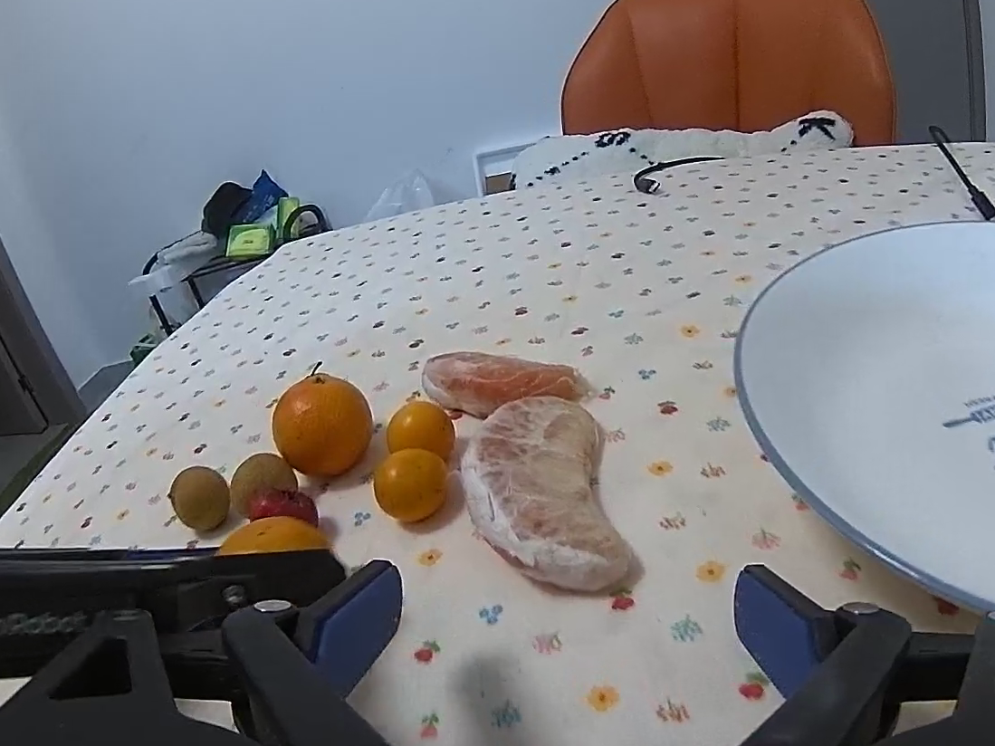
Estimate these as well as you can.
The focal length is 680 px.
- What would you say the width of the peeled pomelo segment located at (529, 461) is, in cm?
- Approx. 3.8 cm.
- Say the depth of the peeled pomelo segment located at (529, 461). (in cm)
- Approx. 21.4 cm.
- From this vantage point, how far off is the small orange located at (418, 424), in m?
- Approx. 0.239 m.
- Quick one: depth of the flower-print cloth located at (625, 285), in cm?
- Approx. 34.1 cm.
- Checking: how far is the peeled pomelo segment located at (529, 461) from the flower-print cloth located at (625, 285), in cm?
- Approx. 15.6 cm.
